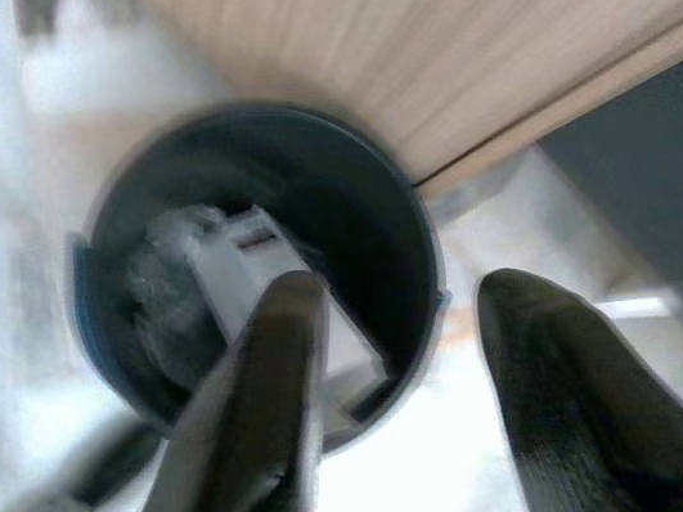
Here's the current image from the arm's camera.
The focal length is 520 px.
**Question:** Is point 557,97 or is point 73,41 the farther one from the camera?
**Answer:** Point 73,41

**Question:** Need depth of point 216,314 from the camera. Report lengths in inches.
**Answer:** Approximately 22.7 in

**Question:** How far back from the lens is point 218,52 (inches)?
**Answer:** Approximately 23.4 in

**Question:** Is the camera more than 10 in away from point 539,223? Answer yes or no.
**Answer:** Yes

